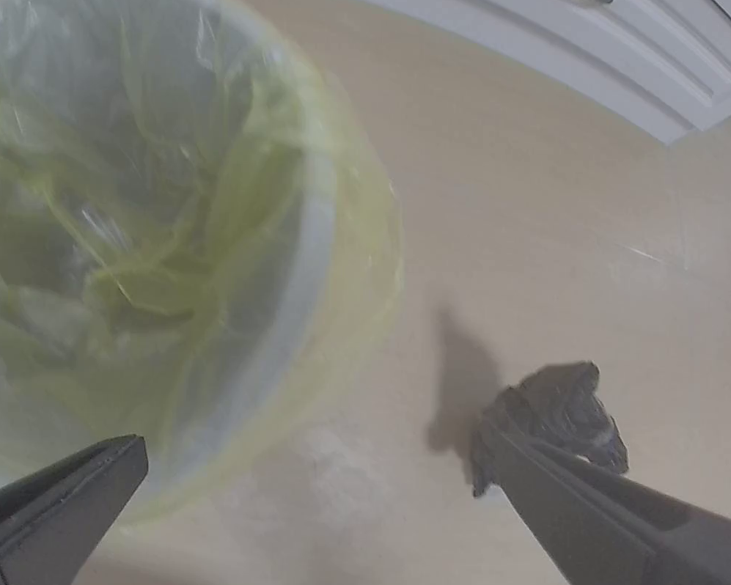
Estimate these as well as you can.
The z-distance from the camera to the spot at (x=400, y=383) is 38 centimeters.
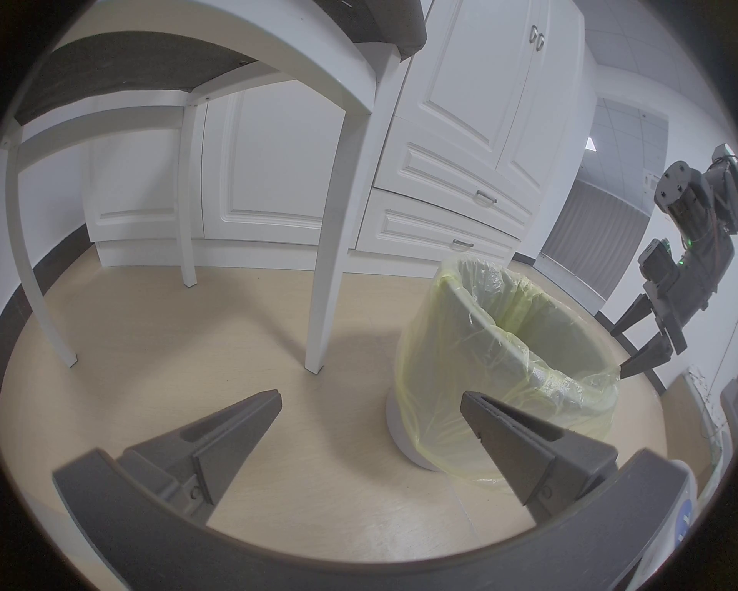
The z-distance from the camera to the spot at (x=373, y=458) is 23 centimeters.
